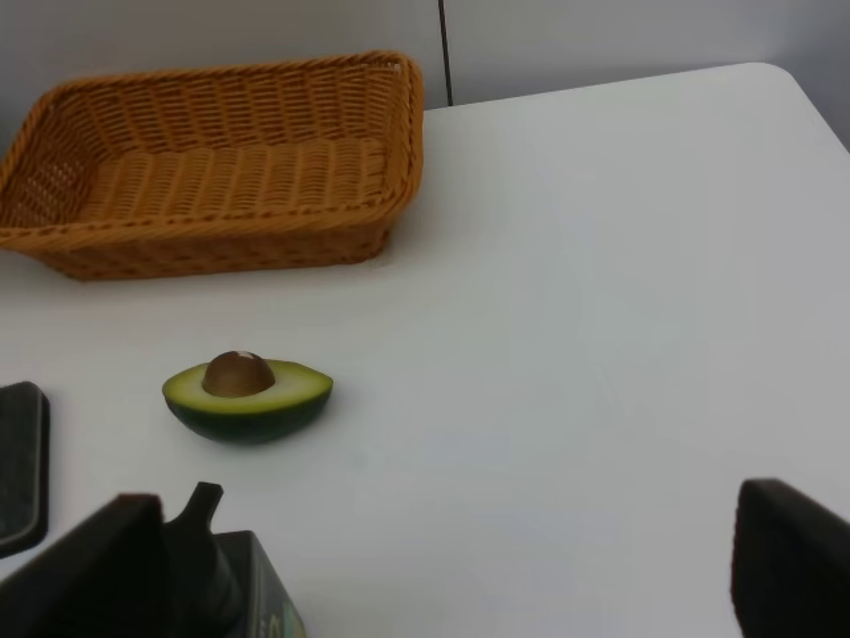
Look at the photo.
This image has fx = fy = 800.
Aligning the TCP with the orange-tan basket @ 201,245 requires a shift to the left.
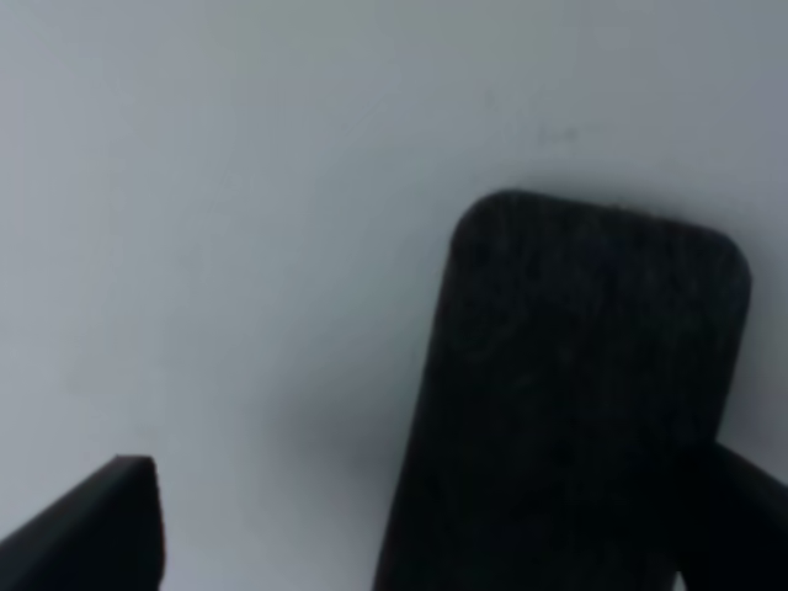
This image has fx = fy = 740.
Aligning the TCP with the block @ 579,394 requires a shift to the right.
